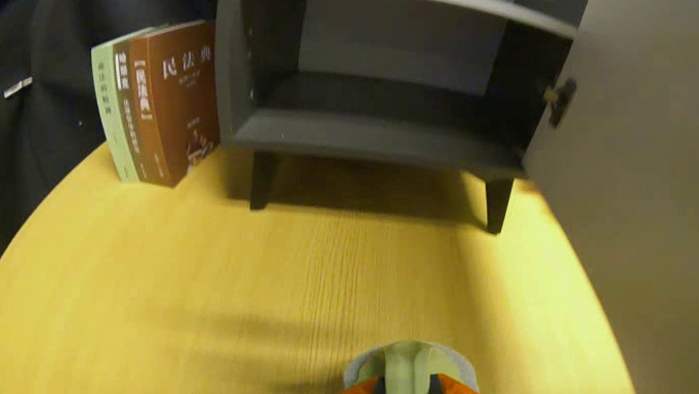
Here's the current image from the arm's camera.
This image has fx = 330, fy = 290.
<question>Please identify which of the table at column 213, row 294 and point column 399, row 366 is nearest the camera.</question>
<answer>point column 399, row 366</answer>
